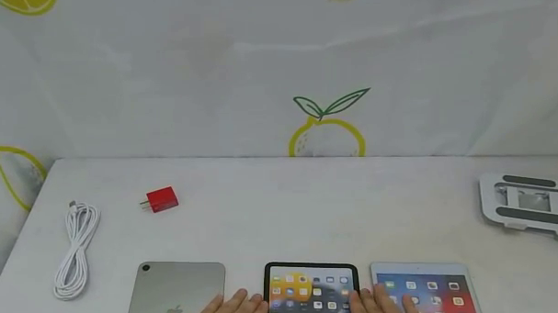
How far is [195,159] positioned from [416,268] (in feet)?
1.370

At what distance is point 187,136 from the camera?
29.26 inches

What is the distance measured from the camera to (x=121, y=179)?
748 millimetres

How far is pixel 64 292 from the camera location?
573 millimetres

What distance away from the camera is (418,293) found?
1.950ft

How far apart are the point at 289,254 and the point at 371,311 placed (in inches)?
6.00

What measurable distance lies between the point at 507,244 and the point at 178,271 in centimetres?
48.1

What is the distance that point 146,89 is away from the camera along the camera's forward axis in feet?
2.242

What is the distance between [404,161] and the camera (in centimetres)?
79.5

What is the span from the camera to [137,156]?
790 millimetres

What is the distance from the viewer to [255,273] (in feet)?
2.017

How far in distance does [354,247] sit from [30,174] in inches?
23.79

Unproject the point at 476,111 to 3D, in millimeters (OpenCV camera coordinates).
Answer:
(304, -72, 742)

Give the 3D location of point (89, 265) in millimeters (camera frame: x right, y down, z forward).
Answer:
(-293, 185, 615)

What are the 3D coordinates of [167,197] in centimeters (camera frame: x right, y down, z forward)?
(-18.9, 7.7, 71.0)

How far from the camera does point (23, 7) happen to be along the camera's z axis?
56.0cm
